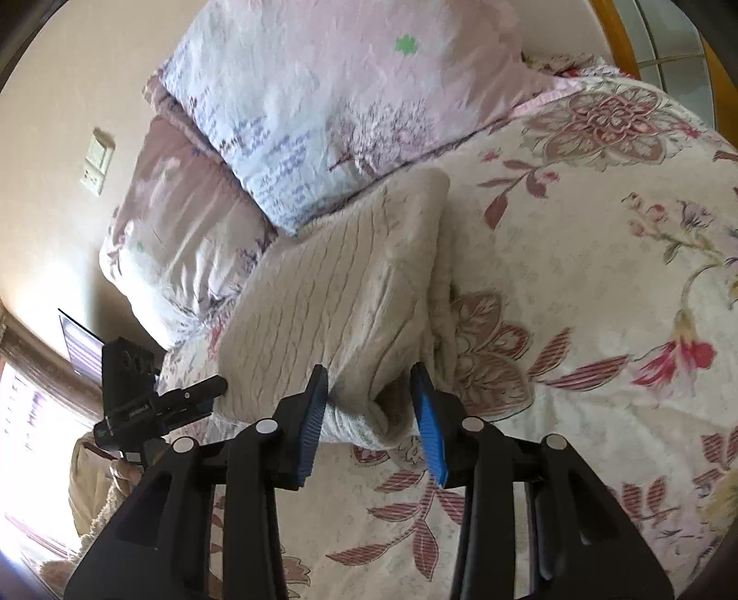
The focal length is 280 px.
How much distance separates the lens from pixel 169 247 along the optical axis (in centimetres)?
39.2

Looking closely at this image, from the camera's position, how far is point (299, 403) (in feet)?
0.304

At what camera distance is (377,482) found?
14.5cm

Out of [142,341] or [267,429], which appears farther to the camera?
[142,341]

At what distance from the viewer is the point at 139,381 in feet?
0.766

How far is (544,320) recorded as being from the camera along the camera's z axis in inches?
5.26

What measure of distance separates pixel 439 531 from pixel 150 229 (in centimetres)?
54.5

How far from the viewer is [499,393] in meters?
0.131

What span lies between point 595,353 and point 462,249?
0.123m

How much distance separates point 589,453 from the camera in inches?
3.31

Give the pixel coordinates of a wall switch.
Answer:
(99, 157)

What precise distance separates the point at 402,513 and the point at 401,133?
0.335 m

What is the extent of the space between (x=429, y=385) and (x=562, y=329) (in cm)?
8.4

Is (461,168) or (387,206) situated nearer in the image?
(387,206)

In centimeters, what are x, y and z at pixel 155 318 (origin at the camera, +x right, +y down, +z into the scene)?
(-47.5, 4.0, 50.3)

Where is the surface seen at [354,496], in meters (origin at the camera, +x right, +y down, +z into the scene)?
(-0.009, 0.121, 0.146)

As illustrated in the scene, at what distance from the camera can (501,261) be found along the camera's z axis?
173 millimetres

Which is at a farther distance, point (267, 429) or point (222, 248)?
point (222, 248)

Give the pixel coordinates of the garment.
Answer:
[342, 286]
